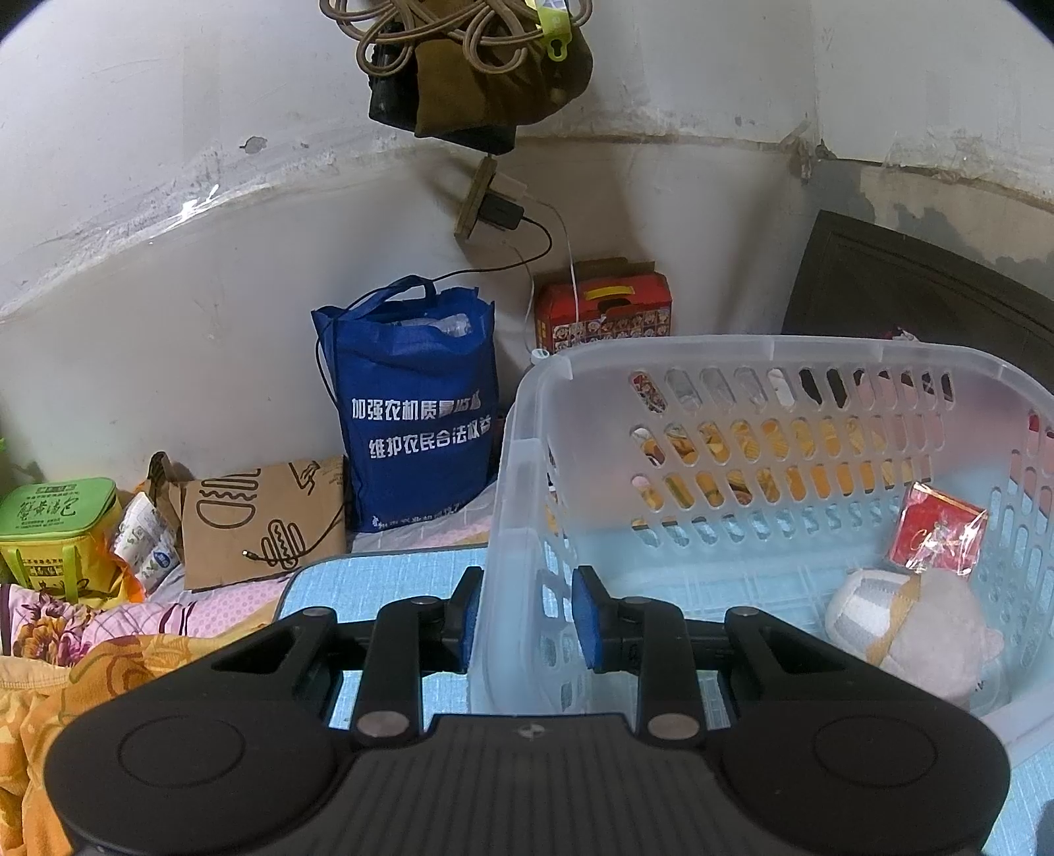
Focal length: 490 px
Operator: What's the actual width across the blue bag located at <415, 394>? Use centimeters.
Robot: around 24.2 centimeters
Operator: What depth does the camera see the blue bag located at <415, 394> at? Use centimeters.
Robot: around 67.2 centimeters
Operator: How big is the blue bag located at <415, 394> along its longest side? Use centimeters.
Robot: around 37.7 centimeters
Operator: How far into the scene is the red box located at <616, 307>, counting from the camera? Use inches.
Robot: around 33.4 inches
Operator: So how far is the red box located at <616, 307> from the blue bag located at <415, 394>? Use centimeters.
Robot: around 41.1 centimeters
